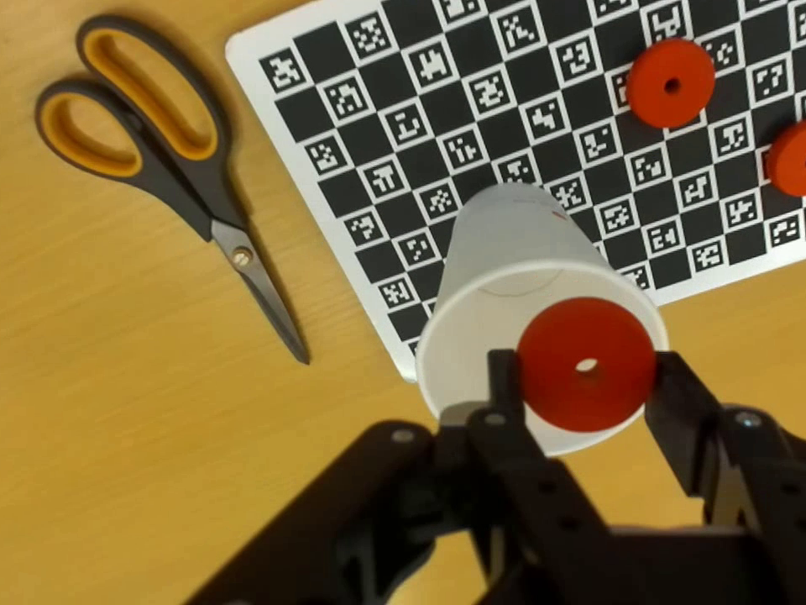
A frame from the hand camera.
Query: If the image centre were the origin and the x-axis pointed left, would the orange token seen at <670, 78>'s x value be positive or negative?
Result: negative
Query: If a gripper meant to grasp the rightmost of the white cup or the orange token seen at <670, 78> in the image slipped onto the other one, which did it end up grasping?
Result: the white cup
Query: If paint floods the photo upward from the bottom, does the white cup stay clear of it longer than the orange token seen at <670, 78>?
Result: no
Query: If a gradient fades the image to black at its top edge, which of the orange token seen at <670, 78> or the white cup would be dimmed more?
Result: the orange token
